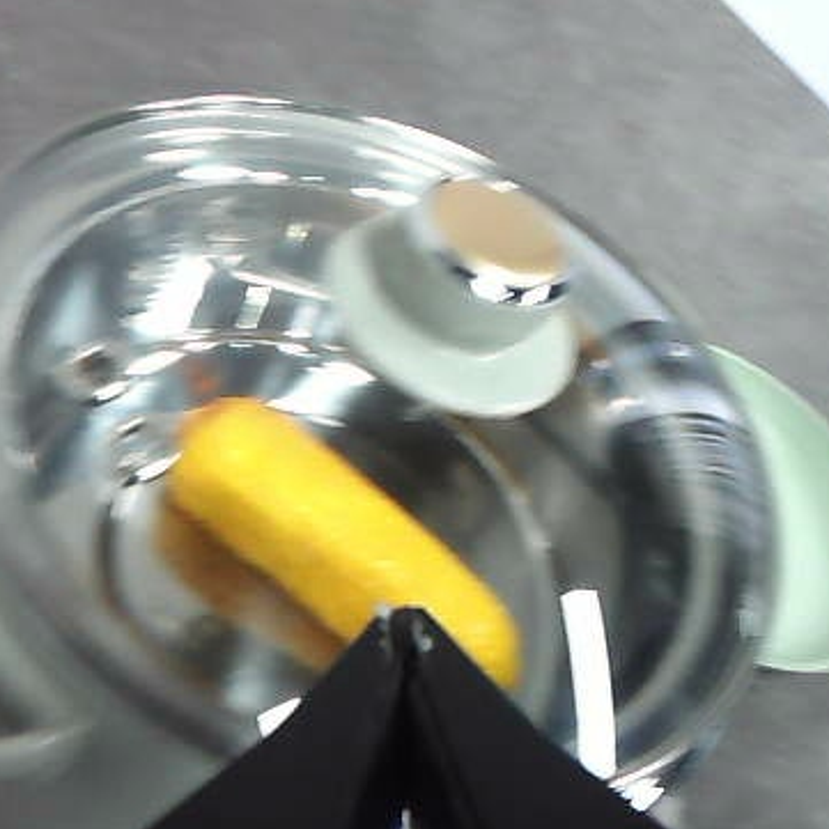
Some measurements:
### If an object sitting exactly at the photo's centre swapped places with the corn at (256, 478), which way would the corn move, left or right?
right

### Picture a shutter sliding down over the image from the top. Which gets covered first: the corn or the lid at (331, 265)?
the lid

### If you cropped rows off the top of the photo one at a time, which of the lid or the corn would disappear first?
the lid

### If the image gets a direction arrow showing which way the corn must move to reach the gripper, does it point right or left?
right

